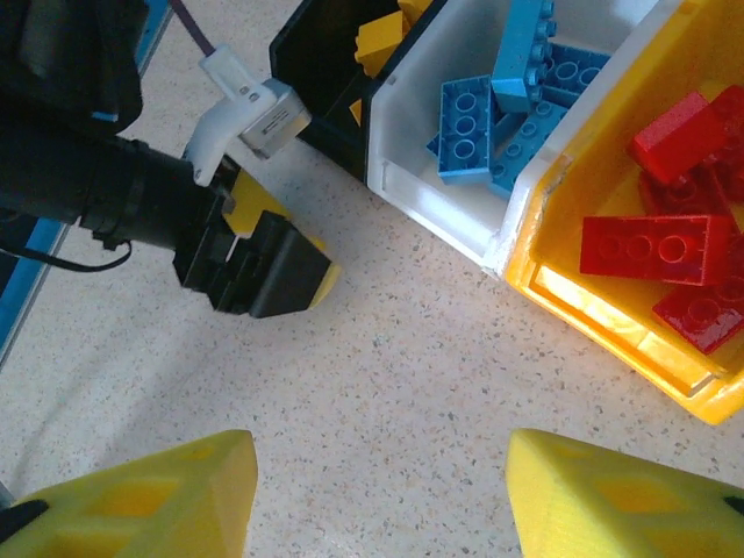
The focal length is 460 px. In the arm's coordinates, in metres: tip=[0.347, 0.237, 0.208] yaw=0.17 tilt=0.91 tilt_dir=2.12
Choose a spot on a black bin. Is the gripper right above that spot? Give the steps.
Black bin: pixel (320, 81)
Going straight down, the gripper lands at: (529, 453)
Gap right in the image: about -0.126 m
Gap up in the image: about 0.294 m
Image right, in the arm's axes = (cos(yaw), sin(yaw)) = (cos(0.17), sin(0.17)) = (0.986, 0.169)
Image up, in the arm's axes = (-sin(yaw), cos(yaw)) = (-0.169, 0.986)
Move = gap right * image right + gap up * image up = -0.126 * (0.986, 0.169) + 0.294 * (-0.169, 0.986) = (-0.174, 0.269) m
Target = tip + move = (0.347, 0.237) + (-0.174, 0.269) = (0.173, 0.506) m
Distance to move = sqrt((-0.174)^2 + 0.269^2) = 0.320 m
Lined up (within 0.02 m)? 0.320 >= 0.02, so no
